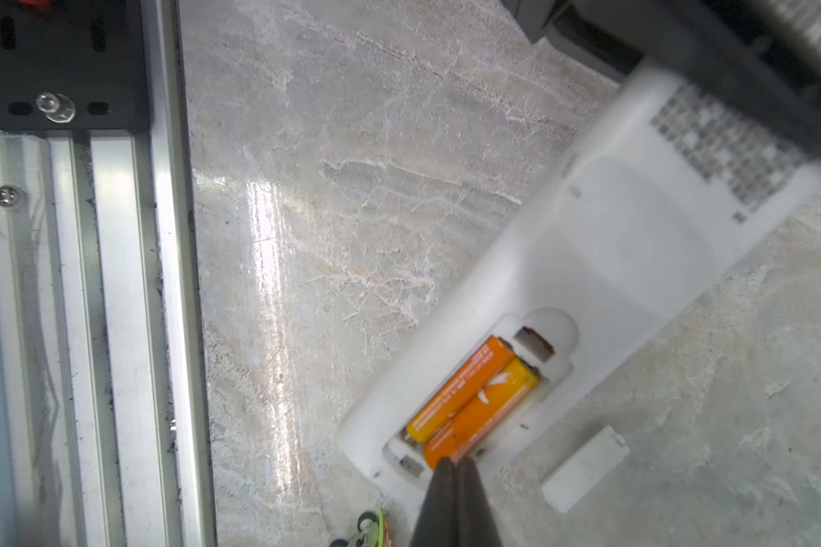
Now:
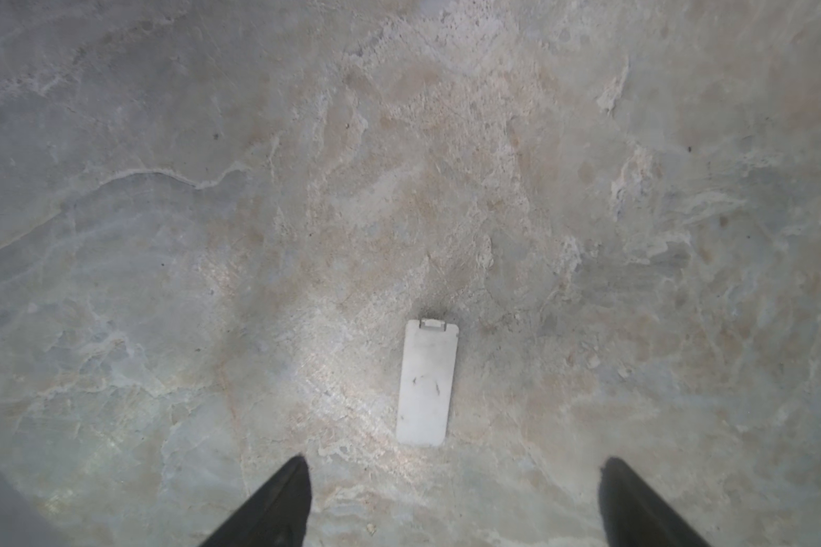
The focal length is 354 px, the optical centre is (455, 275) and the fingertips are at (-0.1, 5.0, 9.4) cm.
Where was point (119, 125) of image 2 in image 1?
[533, 174]
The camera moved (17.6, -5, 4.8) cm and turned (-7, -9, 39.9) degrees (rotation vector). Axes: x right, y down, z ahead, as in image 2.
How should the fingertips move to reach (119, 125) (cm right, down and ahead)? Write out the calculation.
In image 1: (533, 174)
Lens distortion: small
Corrected for the turn = (533, 174) rotated by (7, 9, -39.9) degrees = (488, 76)
Shift in x = 488 − 119 = 369 px
Pixels from centre = 488 − 455 = 33 px
Depth = (focal length × move right − pixels from centre × move ahead) ÷ shift = (354 × 17.6 − 33 × 4.8) ÷ 369 = (6230.4 − 158.4) ÷ 369 = 6072 ÷ 369 = 16.5 cm
Right of the camera ≈ -15.7 cm
Down from the camera ≈ -6.6 cm
Offset = (right, down, depth) − fingertips = (-15.7, -6.6, 16.5) − (-0.1, 5.0, 9.4) = (-15.6, -11.6, 7.1) cm
Between the fingers? no
